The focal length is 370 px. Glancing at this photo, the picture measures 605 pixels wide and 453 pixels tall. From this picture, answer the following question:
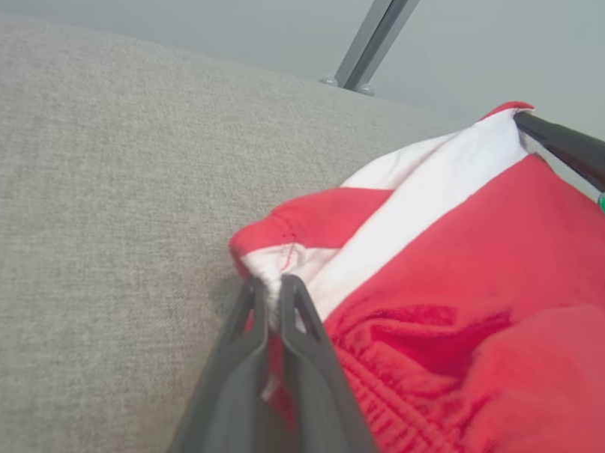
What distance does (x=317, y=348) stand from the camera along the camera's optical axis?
7.9 centimetres

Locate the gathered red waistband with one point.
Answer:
(475, 394)

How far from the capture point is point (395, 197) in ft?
0.585

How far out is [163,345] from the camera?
0.103 meters

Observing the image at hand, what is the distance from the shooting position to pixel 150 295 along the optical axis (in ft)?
0.367

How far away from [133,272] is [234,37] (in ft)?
1.586

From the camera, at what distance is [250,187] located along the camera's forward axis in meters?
0.166

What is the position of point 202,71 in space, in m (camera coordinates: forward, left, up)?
(0.228, 0.060, 0.094)

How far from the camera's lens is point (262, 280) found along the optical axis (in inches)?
4.00

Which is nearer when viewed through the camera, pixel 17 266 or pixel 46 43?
pixel 17 266

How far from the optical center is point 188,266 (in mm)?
124

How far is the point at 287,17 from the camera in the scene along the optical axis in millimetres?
518

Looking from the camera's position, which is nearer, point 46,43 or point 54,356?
point 54,356

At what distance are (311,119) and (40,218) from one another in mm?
168

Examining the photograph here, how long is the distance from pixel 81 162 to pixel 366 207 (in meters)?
0.116

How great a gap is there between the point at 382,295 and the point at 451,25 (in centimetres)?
61.7

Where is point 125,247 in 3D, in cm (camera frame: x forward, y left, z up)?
(11.9, 5.9, -0.7)

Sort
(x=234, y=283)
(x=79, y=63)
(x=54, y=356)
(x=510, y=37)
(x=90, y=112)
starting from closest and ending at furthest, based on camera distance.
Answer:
(x=54, y=356)
(x=234, y=283)
(x=90, y=112)
(x=79, y=63)
(x=510, y=37)
